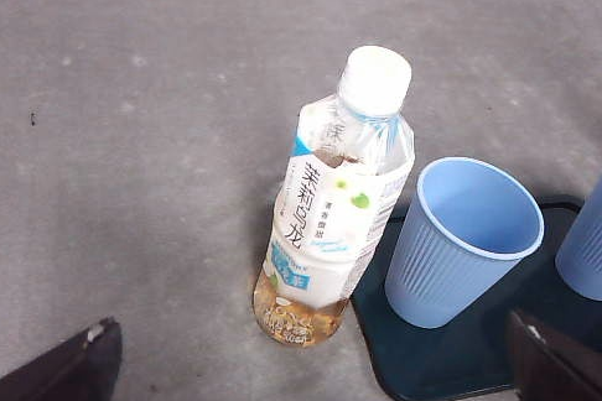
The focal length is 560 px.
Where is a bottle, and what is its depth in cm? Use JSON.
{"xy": [351, 161], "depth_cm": 26.3}
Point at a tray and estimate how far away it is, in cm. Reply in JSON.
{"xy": [452, 362], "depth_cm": 39.3}
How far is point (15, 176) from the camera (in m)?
0.419
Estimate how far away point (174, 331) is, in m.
0.368
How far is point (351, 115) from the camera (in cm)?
25.6
